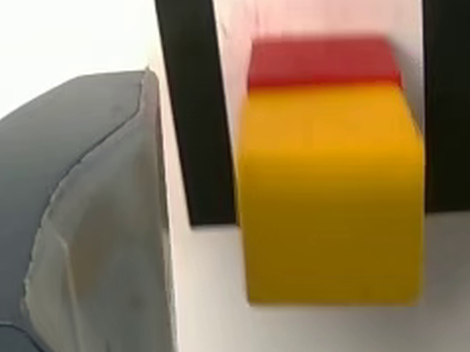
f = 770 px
Is a finger opening of 2 cm too small for the yellow cube at pixel column 333, row 160?
a: Yes
b: No
a
Which way does the yellow cube at pixel column 333, row 160 need to move, left or right, to be horizontally centred in the photo?
a: right
b: left
b
